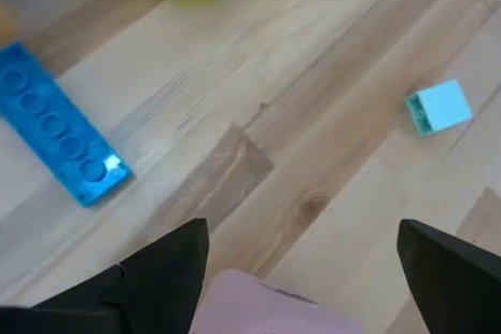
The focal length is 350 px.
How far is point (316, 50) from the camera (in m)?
0.26
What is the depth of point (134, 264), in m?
0.07
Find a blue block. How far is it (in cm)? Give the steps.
Location: (10, 77)
Edges: (27, 141), (71, 102)
Apparent size = √((71 - 27)² + (141 - 102)²) = 59 px
True size ≈ 3.1 cm
Depth = focal length × true size / apparent size = 350 × 3.1 / 59 = 18.4 cm
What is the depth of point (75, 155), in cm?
19.1
